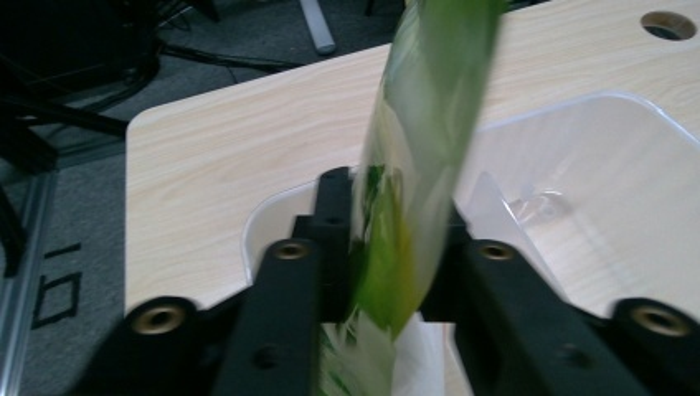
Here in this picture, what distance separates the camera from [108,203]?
1056 millimetres

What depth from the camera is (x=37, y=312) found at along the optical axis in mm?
899

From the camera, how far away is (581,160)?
0.787ft

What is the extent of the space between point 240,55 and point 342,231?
1.456m

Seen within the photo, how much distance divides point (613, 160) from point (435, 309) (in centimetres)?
20.6

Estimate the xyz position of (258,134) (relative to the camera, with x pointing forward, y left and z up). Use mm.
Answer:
(326, 83, 58)

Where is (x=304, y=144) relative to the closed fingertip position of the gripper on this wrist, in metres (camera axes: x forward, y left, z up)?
(0.204, 0.050, 0.055)

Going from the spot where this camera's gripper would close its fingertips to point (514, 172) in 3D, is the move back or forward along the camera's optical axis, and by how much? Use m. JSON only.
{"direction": "forward", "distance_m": 0.127}

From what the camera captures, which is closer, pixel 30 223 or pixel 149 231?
pixel 149 231

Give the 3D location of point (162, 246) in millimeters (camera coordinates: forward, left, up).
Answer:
(276, 145, -38)

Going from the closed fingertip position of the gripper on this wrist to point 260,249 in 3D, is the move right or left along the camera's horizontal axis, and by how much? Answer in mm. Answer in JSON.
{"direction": "left", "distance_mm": 56}

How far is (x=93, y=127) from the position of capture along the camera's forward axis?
108.8cm

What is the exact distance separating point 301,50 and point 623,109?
4.274 ft

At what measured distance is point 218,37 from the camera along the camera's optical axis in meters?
1.431

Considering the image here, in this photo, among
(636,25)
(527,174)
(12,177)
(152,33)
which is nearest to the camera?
(527,174)

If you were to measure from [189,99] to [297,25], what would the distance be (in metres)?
1.232

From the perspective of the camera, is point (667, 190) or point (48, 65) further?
point (48, 65)

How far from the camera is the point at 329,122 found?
328 mm

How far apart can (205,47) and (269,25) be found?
269 mm

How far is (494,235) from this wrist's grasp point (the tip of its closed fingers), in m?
0.144

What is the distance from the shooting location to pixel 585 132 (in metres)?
0.220

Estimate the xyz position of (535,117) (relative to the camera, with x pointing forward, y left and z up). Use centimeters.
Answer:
(20.1, -10.5, 4.5)

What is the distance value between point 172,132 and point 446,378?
30.7cm

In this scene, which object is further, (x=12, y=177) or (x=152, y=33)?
(x=152, y=33)

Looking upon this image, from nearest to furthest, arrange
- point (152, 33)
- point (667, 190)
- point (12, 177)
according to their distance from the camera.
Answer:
point (667, 190) → point (12, 177) → point (152, 33)

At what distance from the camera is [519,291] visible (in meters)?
0.064

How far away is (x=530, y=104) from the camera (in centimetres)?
32.2
